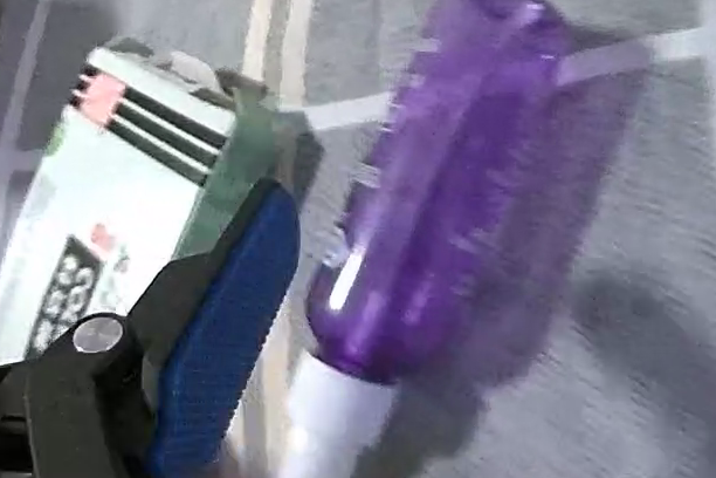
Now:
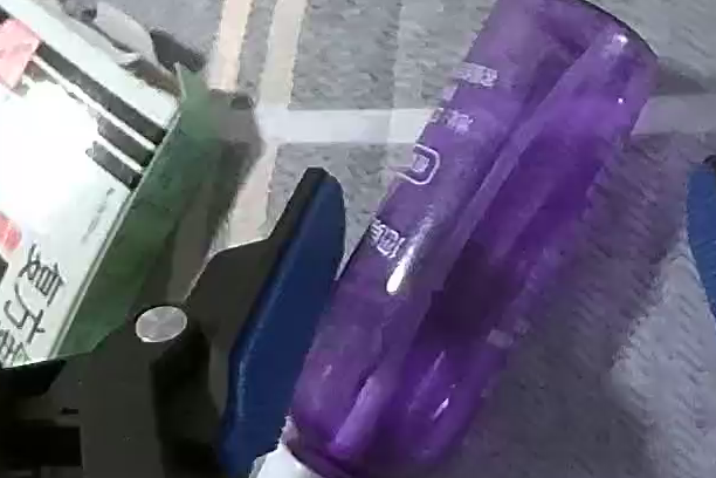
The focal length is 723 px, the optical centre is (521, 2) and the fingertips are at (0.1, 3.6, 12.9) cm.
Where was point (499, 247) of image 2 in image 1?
[455, 185]
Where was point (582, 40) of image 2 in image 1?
[503, 11]
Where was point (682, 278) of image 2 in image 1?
[613, 191]
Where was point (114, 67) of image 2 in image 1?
[185, 96]
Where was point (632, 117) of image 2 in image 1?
[552, 67]
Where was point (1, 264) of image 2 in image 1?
[100, 264]
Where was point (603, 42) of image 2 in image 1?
[521, 11]
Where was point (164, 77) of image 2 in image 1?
[223, 98]
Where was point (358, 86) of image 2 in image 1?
[354, 80]
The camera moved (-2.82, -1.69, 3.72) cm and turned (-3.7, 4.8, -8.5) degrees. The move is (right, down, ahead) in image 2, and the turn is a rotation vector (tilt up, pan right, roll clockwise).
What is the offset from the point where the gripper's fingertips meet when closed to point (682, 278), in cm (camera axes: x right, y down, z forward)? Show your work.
Same point in image 1: (613, 191)
Lens distortion: noticeable, but triangulation still works here
Corrected for the turn = (613, 191) rotated by (3.7, -4.8, 8.5) degrees = (526, 148)
Shift in x = 526 - 682 = -156 px
Pixels from centre = 526 - 521 = 5 px
Depth = (focal length * move right - pixels from centre * move ahead) / shift = (723 * (-2.82) - 5 * 3.72) / (-156) = (-2038.86 - 18.6) / (-156) = -2057.46 / (-156) = 13.2 cm
Right of the camera ≈ 3.2 cm
Down from the camera ≈ 5.4 cm
From the fingertips = (right, down, depth) - fingertips = (3.2, 5.4, 13.2) - (0.1, 3.6, 12.9) = (3.1, 1.8, 0.3) cm
Would closing now pinch that exact spot? maybe
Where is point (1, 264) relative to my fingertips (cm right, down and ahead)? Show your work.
Same point in image 1: (100, 264)
Lens distortion: too large to triangulate
Depth by eye ≈ 12.0 cm
Right of the camera ≈ -11.4 cm
Down from the camera ≈ 5.7 cm
From the fingertips = (right, down, depth) - fingertips = (-11.4, 5.7, 12.0) - (0.1, 3.6, 12.9) = (-11.5, 2.1, -0.9) cm
Would closing now pinch that exact spot? no
